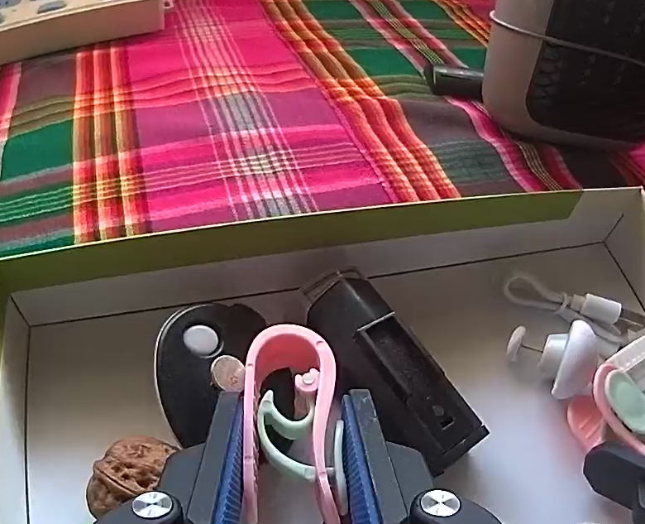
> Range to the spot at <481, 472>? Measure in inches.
5.5 inches or so.
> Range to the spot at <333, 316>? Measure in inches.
5.6 inches or so.
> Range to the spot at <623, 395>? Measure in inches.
5.1 inches or so.
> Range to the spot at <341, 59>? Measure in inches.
11.0 inches or so.
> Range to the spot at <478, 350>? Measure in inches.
6.5 inches or so.
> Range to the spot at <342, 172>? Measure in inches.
8.5 inches or so.
